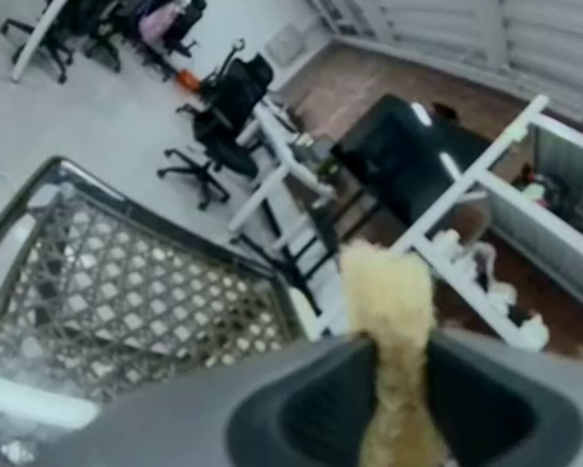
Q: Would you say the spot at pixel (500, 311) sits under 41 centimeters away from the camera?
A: nope
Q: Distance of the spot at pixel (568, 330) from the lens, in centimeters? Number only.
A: 77.8
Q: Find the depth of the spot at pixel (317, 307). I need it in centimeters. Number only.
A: 193.5
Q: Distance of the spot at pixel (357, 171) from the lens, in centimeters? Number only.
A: 164.6
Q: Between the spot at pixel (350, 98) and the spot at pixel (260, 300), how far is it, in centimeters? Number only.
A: 282.9
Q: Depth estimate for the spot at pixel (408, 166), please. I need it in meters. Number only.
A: 1.358
